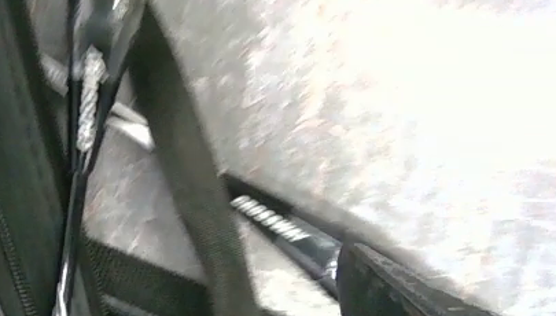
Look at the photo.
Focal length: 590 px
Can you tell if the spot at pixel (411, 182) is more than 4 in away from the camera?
Yes.
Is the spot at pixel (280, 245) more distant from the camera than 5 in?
Yes.
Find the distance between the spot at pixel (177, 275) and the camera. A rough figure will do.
About 9 in.
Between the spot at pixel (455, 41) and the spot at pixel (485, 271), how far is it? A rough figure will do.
About 3 in.
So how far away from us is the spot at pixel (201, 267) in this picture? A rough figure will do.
About 9 in.
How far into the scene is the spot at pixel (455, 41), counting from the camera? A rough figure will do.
About 9 in.
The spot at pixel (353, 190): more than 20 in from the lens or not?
No.
